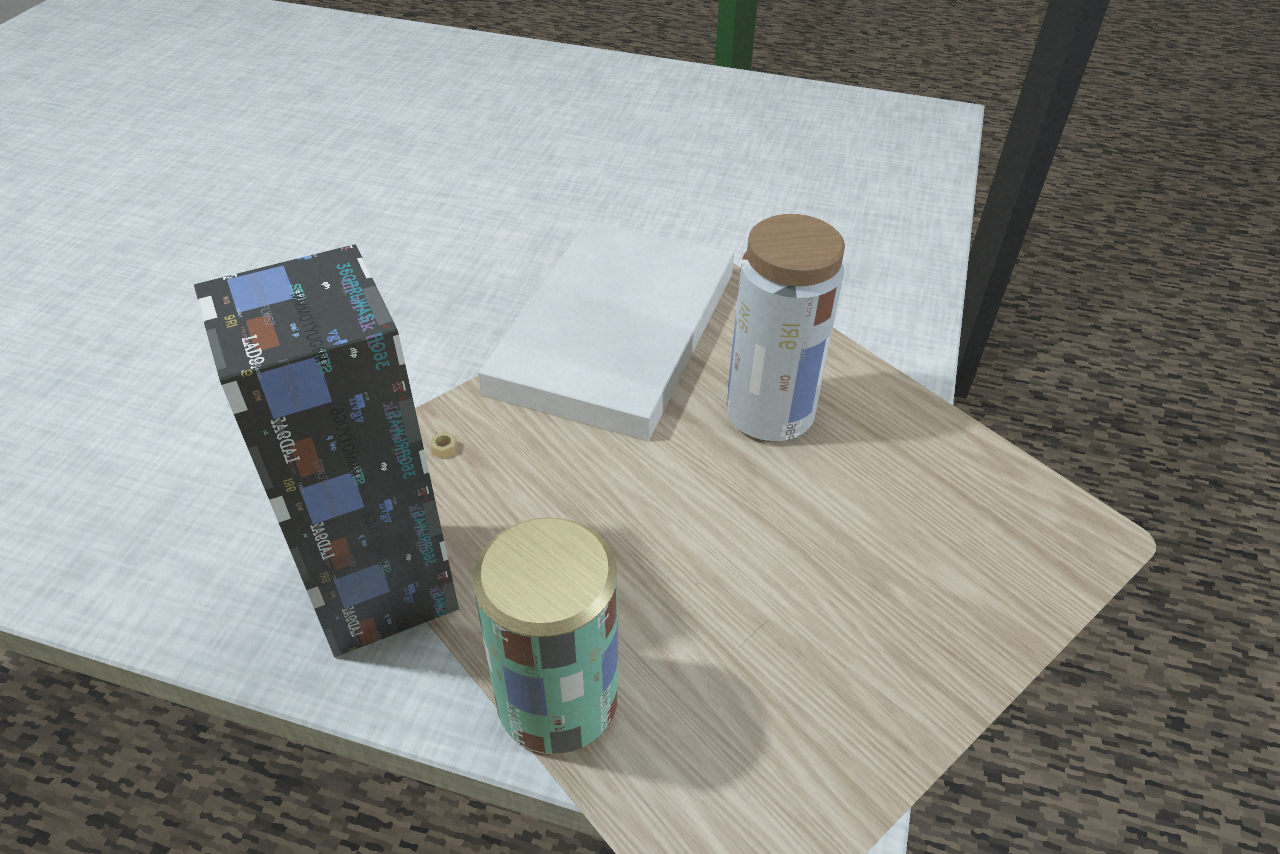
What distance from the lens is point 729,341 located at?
28.85 inches

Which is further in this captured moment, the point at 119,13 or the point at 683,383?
the point at 119,13

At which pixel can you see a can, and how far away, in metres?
[550,632], 0.413 metres

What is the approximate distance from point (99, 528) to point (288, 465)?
0.833ft

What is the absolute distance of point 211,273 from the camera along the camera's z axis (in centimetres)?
78.5

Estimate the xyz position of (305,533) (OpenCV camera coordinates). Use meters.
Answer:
(-0.163, 0.052, 0.461)

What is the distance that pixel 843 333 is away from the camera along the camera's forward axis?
2.434ft

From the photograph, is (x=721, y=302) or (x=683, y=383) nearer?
(x=683, y=383)

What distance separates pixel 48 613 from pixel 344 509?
0.232m

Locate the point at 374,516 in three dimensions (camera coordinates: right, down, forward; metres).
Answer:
(-0.133, 0.045, 0.475)

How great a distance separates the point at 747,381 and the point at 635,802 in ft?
0.894

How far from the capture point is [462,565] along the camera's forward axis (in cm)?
58.2

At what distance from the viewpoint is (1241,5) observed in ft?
11.595

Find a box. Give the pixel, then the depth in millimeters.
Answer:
[610, 329], 705 millimeters

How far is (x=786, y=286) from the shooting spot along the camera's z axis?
1.848ft

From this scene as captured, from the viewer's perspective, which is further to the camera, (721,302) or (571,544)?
(721,302)

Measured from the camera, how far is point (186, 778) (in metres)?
1.430

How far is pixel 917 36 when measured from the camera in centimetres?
330.6

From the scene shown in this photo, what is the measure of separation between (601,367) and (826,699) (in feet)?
0.912
